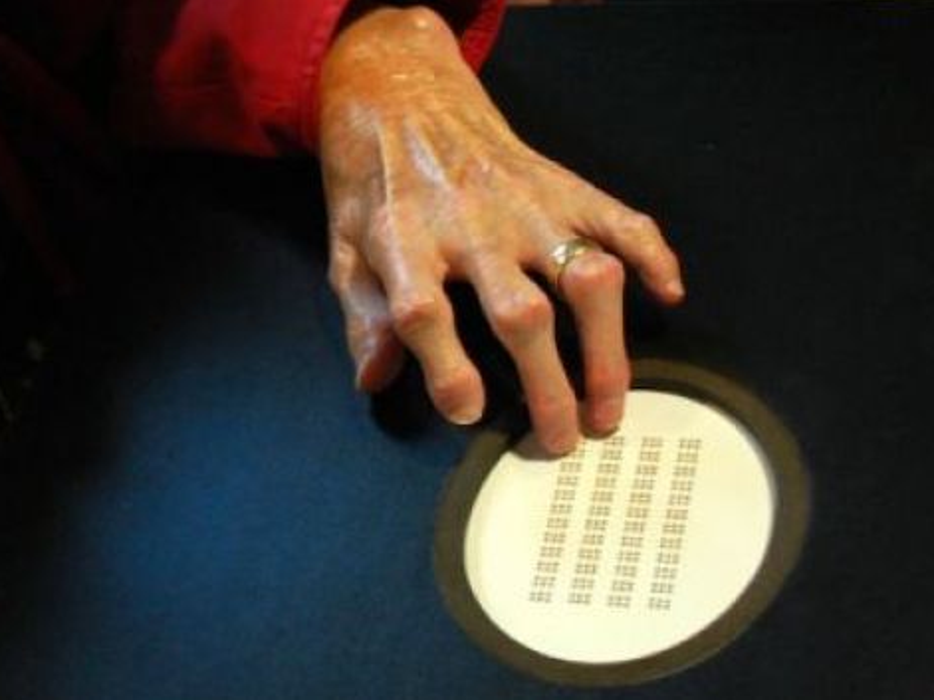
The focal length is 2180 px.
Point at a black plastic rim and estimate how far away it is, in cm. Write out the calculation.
Position in the image: (693, 645)
Endpoints: (447, 605), (804, 474)
Size in the image = sqrt((804 - 447)^2 + (605 - 474)^2) = 380 px
Physical size: about 13.3 cm
Depth = focal length * physical size / size in the image = 2180 * 13.3 / 380 = 76.3 cm
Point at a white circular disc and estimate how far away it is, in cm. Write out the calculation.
Position in the image: (623, 534)
Endpoints: (476, 597), (766, 466)
Size in the image = sqrt((766 - 476)^2 + (597 - 466)^2) = 318 px
Physical size: about 11.3 cm
Depth = focal length * physical size / size in the image = 2180 * 11.3 / 318 = 77.5 cm
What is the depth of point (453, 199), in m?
0.847
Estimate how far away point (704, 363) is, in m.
0.808
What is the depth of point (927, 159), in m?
0.842
